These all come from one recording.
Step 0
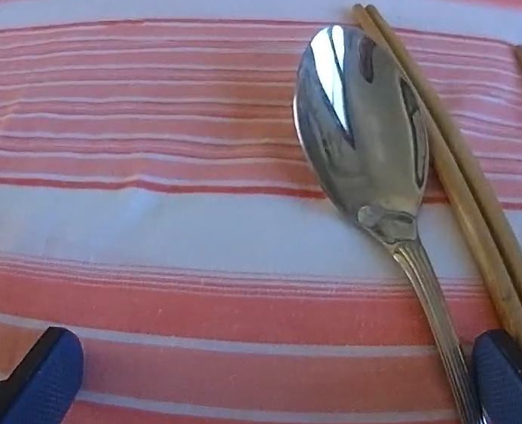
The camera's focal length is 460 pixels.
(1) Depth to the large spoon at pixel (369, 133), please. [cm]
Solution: 12.3
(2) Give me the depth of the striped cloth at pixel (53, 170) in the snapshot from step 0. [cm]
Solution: 13.9
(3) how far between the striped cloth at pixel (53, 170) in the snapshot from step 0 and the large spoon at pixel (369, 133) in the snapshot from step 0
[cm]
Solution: 9.8
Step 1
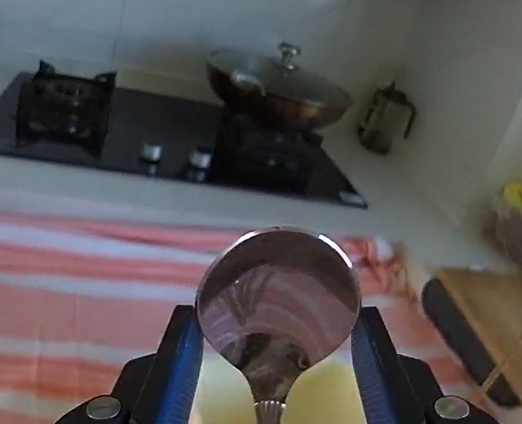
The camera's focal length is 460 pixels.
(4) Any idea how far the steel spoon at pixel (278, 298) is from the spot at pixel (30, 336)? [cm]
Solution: 44.4
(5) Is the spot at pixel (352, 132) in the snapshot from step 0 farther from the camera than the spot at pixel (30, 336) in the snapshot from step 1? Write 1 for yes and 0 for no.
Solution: 0
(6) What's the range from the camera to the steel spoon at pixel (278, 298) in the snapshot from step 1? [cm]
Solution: 12.6
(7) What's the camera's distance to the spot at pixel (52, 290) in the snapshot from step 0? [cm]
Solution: 11.9
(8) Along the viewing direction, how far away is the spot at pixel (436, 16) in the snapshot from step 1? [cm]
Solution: 110.7
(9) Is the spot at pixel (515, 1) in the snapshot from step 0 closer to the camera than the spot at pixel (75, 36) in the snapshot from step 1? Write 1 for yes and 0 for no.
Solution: 1
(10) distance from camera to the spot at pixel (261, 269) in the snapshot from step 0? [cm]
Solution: 12.2
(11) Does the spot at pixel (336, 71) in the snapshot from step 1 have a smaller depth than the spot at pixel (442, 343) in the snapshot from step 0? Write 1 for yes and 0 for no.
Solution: 0
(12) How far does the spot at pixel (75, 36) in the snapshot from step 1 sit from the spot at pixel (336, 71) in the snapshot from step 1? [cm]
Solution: 70.1
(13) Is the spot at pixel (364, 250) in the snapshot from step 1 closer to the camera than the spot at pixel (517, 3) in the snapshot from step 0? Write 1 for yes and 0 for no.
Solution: 0
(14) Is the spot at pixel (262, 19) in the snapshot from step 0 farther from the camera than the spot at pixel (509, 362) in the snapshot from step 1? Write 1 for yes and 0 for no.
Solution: 0
